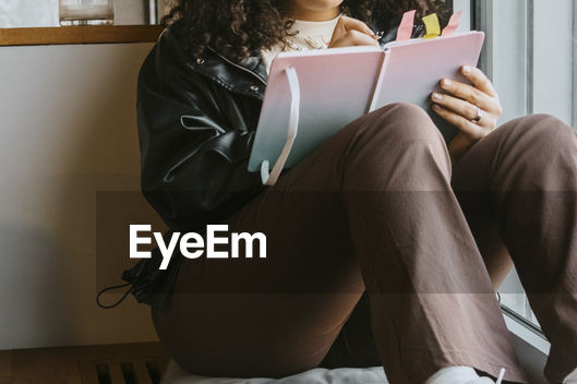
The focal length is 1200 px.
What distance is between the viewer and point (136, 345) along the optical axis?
208 centimetres

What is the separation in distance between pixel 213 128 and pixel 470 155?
347mm

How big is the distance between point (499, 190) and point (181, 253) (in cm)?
45

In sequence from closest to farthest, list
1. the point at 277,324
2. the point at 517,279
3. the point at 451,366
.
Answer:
1. the point at 451,366
2. the point at 277,324
3. the point at 517,279

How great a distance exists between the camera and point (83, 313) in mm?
2059

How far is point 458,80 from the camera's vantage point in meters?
1.52

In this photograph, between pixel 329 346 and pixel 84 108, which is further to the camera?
pixel 84 108

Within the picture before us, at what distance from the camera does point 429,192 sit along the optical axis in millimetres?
1281

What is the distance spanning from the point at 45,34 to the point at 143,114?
396mm

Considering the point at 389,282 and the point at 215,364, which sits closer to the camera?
the point at 389,282

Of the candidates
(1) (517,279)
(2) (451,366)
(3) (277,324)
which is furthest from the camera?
(1) (517,279)

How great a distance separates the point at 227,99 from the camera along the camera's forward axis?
1.67 m

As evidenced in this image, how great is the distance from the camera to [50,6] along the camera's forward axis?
14.6 feet

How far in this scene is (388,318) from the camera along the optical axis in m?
1.28

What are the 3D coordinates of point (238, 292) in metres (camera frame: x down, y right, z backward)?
(0.13, -0.06, -1.52)

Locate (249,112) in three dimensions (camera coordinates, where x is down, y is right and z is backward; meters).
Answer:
(-0.11, -0.05, -1.68)

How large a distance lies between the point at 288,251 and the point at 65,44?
73 cm

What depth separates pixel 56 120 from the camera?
6.59 ft

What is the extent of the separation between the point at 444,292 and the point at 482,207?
0.27 meters

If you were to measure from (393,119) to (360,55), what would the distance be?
0.10 metres

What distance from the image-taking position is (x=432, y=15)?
1.60 meters

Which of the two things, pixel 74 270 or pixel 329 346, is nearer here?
pixel 329 346

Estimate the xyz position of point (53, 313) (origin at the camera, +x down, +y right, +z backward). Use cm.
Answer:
(21, -40, -205)
